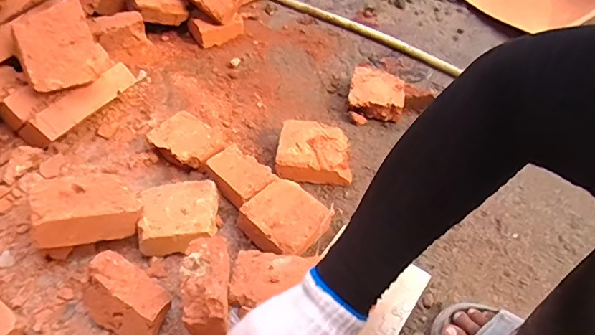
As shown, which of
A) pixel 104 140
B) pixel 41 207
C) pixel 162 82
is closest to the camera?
pixel 41 207

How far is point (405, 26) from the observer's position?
3.791 feet

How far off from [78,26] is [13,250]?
0.370 metres

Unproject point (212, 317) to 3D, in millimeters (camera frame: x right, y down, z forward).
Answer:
(-100, 177, 561)

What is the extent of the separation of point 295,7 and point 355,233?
0.886m

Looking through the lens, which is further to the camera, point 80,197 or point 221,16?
point 221,16

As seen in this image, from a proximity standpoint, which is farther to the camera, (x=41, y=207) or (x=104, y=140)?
(x=104, y=140)

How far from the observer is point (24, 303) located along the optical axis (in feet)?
2.153

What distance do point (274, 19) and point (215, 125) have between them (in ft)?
1.297

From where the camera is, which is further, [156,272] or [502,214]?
[502,214]

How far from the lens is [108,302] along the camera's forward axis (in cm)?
60.0

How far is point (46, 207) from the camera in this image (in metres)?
0.634

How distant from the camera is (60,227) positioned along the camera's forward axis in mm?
629

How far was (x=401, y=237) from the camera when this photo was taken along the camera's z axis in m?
0.396

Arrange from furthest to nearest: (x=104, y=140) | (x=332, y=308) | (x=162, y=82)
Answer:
(x=162, y=82) → (x=104, y=140) → (x=332, y=308)

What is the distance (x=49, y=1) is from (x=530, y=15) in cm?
124.2

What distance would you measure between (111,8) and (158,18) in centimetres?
10.3

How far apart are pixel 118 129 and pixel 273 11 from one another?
50.5cm

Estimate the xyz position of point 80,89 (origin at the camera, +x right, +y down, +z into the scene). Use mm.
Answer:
(-378, -137, 819)

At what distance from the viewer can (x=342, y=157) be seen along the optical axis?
2.624 feet

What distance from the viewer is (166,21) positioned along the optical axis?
1.038 m

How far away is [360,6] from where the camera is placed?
1198mm

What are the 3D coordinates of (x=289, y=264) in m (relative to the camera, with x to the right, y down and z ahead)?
(-0.010, 0.135, 0.655)
